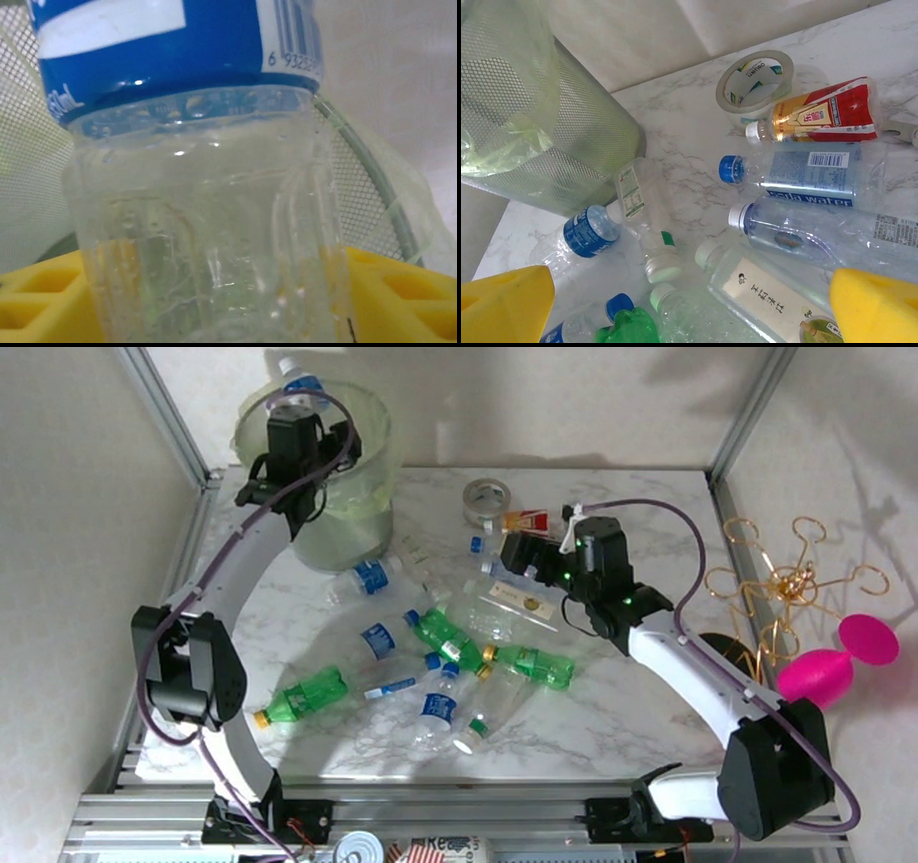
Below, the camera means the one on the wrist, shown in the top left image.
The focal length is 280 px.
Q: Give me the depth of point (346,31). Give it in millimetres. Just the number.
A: 244
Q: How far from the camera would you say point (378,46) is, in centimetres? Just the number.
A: 25.1
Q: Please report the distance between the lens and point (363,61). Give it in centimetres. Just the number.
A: 26.4
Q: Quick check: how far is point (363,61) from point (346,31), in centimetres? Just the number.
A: 3.7
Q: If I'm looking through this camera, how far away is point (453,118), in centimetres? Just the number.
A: 30.4
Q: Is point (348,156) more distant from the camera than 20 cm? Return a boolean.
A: False
